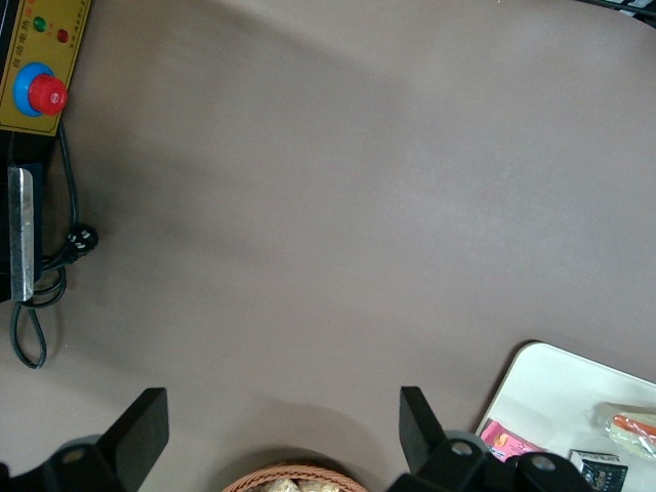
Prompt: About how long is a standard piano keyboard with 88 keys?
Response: A standard 88-key piano keyboard is about 1.2 metres long.

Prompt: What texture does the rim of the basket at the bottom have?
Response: A braided, woven texture

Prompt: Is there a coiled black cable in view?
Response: Yes, a black cable is looped up on the left side.

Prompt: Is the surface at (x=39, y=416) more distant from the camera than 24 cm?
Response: Yes.

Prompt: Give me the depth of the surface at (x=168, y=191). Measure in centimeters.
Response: 52.2 cm.

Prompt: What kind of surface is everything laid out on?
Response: Everything is on a plain, smooth greyish-beige surface.

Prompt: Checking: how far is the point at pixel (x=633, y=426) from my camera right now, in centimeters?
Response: 51.3 cm.

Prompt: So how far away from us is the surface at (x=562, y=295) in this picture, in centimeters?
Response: 52.5 cm.

